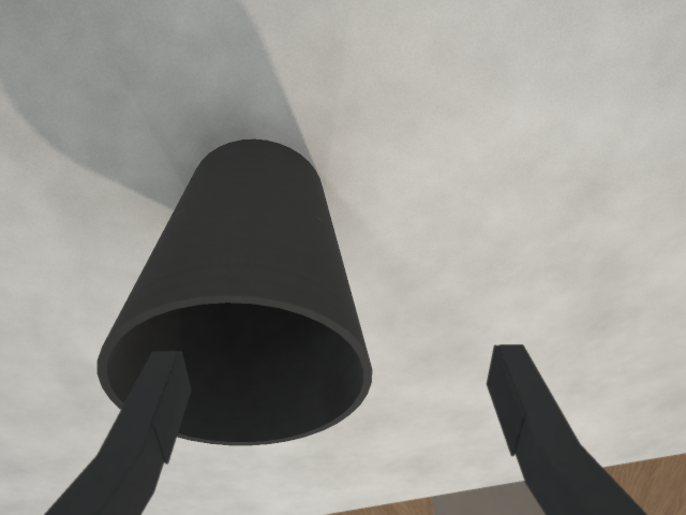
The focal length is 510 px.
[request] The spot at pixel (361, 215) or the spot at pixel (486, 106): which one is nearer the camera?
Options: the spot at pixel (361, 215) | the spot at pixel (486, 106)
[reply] the spot at pixel (486, 106)
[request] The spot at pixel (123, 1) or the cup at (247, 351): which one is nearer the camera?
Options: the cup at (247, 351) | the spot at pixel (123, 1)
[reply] the spot at pixel (123, 1)
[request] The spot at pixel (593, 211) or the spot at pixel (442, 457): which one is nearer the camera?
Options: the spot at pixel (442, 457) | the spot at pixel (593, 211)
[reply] the spot at pixel (593, 211)
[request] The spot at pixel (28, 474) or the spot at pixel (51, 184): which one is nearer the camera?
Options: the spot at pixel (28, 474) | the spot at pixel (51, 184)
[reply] the spot at pixel (51, 184)
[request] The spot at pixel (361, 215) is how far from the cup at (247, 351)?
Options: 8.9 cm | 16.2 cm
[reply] 8.9 cm
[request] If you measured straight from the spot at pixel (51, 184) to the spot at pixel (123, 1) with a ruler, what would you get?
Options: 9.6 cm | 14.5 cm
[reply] 9.6 cm
